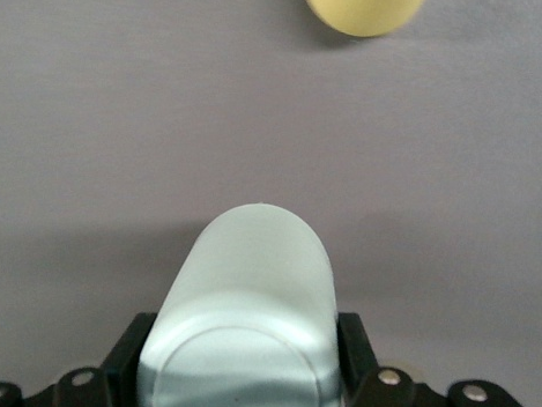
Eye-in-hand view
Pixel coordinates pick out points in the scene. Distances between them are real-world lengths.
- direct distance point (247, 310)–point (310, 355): 1.9 centimeters
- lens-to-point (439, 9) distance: 26.7 centimeters
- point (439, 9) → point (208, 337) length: 24.6 centimeters
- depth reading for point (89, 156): 29.6 centimeters
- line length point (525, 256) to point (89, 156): 29.5 centimeters
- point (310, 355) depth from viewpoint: 11.3 centimeters
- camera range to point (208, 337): 11.3 centimeters
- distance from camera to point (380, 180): 28.9 centimeters
